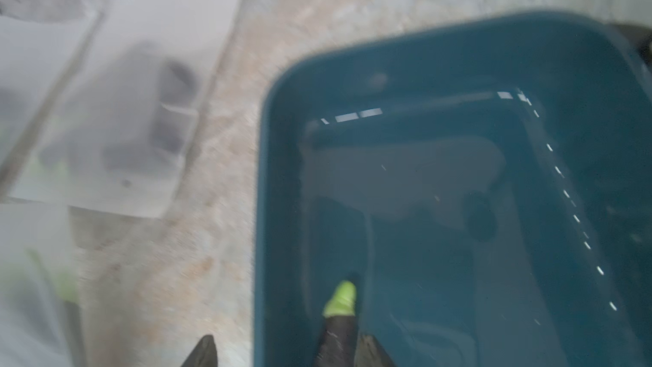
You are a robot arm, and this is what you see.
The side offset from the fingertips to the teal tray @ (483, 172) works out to 16 centimeters right.
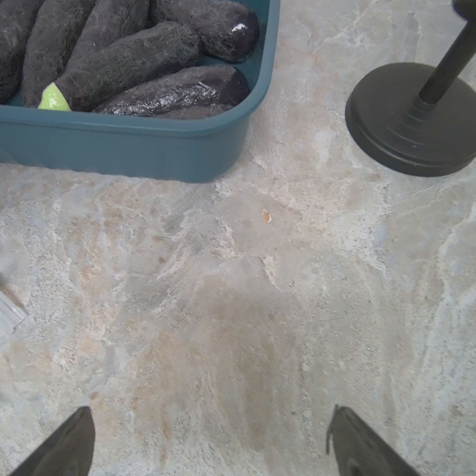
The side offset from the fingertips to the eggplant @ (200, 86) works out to 1 centimeter left.
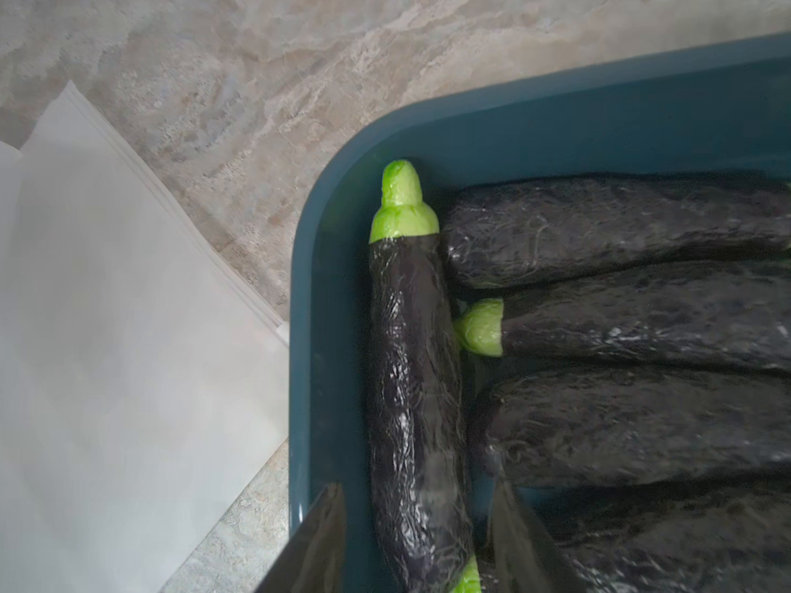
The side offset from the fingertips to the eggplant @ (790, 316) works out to 13 centimeters right.
